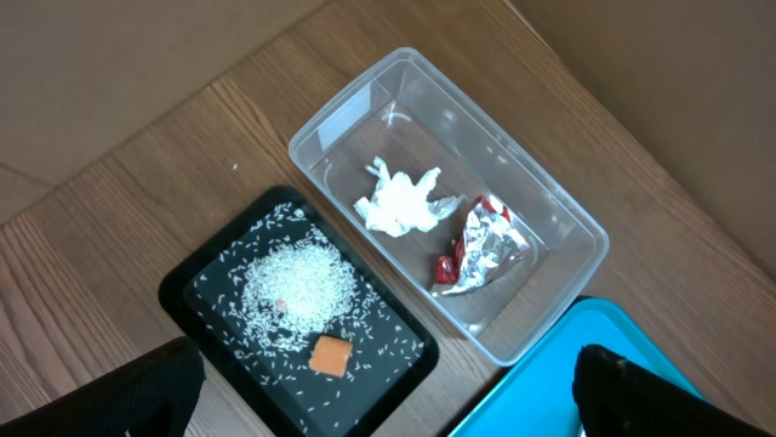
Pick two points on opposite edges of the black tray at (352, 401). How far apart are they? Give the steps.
True span ≈ 19.8 cm
Edge pixels: (233, 386), (365, 265)
Span in pixels = √((365 − 233)² + (386 − 265)²) = 179 px
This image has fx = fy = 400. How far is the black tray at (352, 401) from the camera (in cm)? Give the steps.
Depth = focal length × true span ÷ span in pixels = 400 × 19.8 ÷ 179 = 44.2 cm
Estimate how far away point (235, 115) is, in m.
0.498
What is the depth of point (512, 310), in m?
0.489
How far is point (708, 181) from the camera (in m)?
0.517
